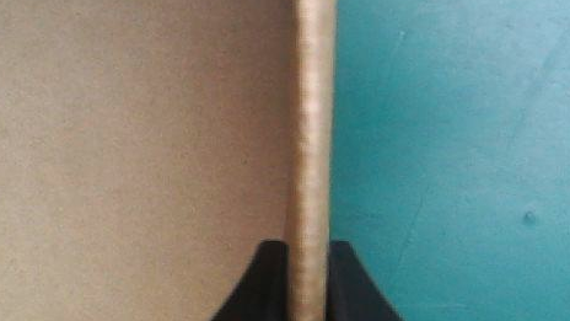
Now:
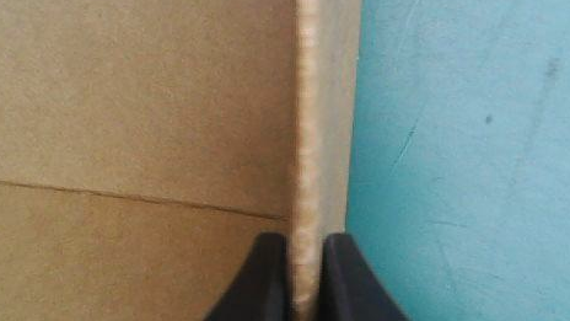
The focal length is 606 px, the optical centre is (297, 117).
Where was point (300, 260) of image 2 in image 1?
moved
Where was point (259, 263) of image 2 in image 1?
on the gripper
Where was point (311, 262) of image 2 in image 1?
moved
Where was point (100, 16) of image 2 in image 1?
out of view
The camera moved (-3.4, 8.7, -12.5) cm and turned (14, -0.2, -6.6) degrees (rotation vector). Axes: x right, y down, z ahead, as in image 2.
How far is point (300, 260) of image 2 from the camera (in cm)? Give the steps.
Match in image 1: it moved, so can't triangulate
Estimated depth: about 10.3 cm
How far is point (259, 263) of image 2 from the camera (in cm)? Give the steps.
Match in image 1: it moves with the camera, so can't triangulate
Estimated depth: about 10.3 cm
